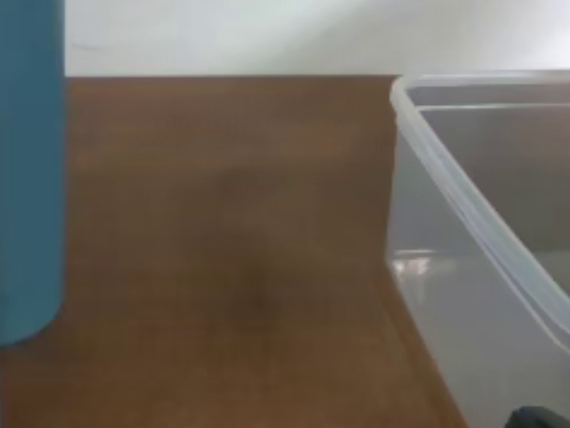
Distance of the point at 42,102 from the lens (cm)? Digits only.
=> 29.5
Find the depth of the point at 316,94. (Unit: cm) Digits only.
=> 60.9
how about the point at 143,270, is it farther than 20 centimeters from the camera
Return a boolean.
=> true
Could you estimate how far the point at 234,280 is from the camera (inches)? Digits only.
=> 16.0
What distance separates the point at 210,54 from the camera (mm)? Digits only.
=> 625
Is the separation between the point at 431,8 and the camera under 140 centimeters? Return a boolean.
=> true
